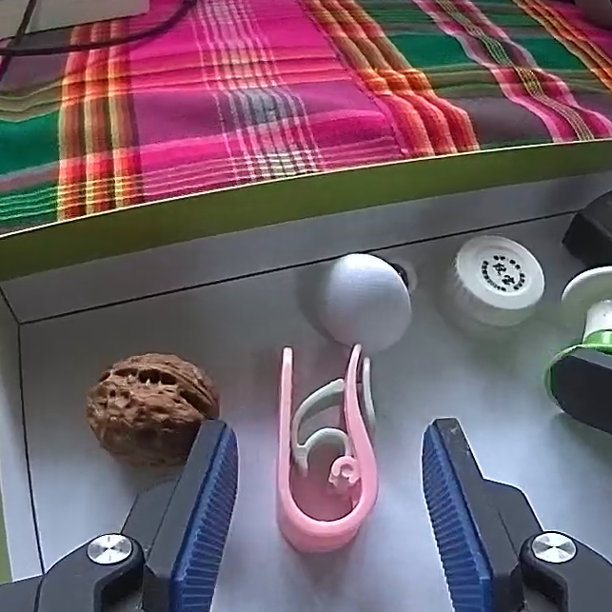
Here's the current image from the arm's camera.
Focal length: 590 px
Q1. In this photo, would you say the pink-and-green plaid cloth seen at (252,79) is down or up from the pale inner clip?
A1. up

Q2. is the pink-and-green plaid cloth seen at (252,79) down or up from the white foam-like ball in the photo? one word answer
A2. up

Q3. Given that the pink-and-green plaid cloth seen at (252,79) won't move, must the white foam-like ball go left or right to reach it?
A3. left

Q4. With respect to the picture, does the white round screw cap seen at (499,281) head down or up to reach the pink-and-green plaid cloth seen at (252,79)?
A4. up

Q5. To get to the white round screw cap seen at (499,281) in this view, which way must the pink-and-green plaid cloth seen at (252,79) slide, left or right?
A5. right

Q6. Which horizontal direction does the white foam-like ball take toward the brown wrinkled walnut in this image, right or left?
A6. left

